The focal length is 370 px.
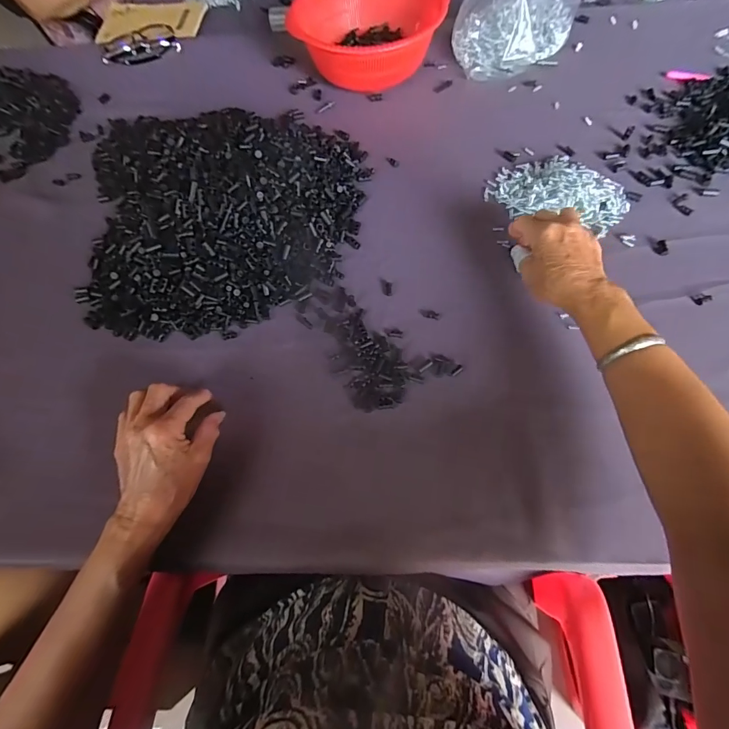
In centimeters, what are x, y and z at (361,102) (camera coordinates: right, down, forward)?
(-0.5, -43.3, 61.2)

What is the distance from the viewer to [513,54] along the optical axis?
61.2cm

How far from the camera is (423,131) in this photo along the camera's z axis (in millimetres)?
582

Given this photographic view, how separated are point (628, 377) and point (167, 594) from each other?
1.547 ft

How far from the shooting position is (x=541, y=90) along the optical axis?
595mm

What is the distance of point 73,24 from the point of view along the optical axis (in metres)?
0.997

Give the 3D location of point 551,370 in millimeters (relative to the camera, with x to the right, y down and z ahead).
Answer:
(195, 6, 386)

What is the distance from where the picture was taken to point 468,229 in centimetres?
49.2

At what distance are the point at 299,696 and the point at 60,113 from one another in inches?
35.71

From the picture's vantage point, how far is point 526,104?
0.585 metres

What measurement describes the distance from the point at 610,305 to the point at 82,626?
1.663 ft

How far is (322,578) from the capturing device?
375mm

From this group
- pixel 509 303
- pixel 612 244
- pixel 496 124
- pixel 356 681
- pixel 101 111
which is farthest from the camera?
pixel 101 111

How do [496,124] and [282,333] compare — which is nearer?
[282,333]

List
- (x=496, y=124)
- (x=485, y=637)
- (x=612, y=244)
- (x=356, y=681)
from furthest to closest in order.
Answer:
(x=496, y=124)
(x=612, y=244)
(x=485, y=637)
(x=356, y=681)

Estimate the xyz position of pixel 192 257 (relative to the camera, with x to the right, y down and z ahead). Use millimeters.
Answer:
(-208, -129, 449)

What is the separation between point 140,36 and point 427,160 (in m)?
0.648

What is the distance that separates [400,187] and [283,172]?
0.541 ft

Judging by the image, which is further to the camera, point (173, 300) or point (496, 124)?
point (496, 124)

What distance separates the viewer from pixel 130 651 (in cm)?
34.0

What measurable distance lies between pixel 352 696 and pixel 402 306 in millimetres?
357

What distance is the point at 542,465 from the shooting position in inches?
14.67

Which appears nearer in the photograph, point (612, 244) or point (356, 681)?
point (356, 681)
